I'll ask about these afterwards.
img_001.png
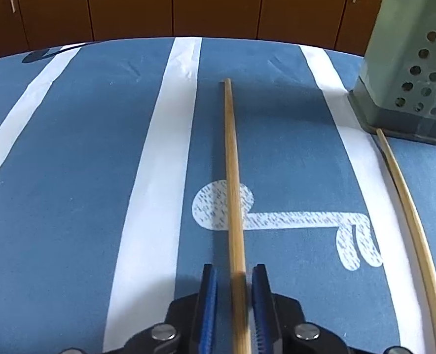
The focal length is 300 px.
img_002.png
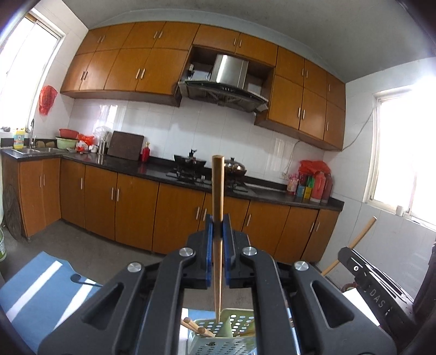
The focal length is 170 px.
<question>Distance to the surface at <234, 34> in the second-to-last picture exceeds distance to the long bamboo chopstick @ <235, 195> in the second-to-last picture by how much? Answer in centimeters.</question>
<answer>107.7 cm</answer>
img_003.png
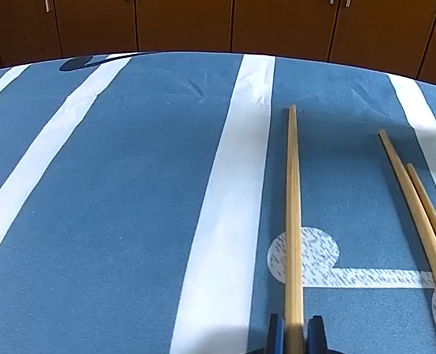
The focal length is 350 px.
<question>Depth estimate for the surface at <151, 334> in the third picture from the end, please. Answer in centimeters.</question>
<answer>7.3 cm</answer>
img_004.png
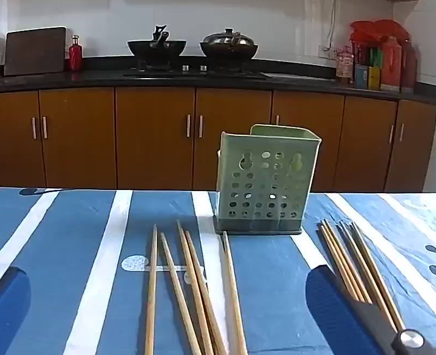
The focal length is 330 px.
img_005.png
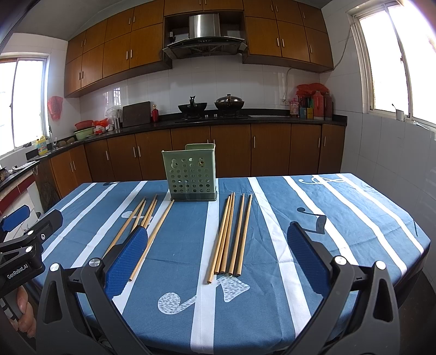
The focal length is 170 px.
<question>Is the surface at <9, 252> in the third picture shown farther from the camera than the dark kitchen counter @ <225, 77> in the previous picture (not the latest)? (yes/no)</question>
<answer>No</answer>
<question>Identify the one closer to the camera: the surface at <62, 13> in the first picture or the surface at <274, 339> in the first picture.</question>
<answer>The surface at <274, 339> in the first picture</answer>
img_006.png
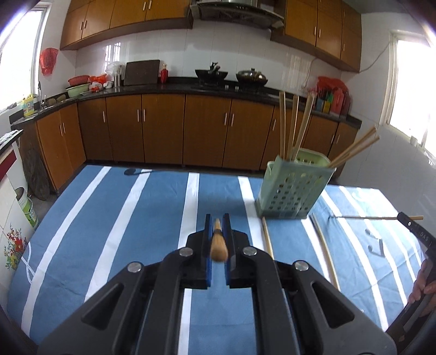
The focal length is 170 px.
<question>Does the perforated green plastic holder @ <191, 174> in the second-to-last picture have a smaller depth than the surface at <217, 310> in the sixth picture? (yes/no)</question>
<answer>No</answer>
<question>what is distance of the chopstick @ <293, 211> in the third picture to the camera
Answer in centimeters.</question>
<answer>15.6 cm</answer>
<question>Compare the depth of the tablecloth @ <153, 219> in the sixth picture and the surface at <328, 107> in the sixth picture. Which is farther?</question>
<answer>The surface at <328, 107> in the sixth picture</answer>
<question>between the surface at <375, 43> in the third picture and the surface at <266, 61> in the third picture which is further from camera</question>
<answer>The surface at <375, 43> in the third picture</answer>
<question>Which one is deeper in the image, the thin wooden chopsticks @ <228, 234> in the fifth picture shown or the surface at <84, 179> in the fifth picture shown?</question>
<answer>The surface at <84, 179> in the fifth picture shown</answer>
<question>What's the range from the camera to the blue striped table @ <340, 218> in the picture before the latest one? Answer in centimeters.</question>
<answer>31.5 cm</answer>
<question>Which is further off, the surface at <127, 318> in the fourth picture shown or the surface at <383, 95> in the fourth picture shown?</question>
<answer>The surface at <383, 95> in the fourth picture shown</answer>
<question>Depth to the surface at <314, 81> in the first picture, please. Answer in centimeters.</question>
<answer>24.5 cm</answer>
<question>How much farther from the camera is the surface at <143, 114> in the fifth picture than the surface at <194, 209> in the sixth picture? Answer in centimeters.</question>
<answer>151.7 cm</answer>
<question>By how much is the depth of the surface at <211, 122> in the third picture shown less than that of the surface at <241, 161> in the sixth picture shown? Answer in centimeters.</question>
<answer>133.2 cm</answer>
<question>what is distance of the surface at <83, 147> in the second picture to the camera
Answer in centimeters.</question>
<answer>144.9 cm</answer>
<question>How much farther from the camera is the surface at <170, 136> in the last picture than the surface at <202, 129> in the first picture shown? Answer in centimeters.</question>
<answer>117.9 cm</answer>
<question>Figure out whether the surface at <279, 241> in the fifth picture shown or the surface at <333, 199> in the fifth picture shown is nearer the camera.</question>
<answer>The surface at <279, 241> in the fifth picture shown</answer>
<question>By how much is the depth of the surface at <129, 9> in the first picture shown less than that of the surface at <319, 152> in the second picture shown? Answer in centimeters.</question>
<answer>82.6 cm</answer>
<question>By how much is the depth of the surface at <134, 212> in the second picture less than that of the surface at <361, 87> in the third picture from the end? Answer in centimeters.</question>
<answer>49.5 cm</answer>
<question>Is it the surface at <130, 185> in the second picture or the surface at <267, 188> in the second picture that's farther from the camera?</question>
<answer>The surface at <267, 188> in the second picture</answer>
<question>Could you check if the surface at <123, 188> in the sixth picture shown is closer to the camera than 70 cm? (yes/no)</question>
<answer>Yes</answer>
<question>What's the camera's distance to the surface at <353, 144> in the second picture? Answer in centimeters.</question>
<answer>142.8 cm</answer>
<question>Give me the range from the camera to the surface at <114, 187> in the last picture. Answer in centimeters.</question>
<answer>34.3 cm</answer>
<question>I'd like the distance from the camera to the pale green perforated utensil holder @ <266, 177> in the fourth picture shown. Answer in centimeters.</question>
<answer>42.7 cm</answer>
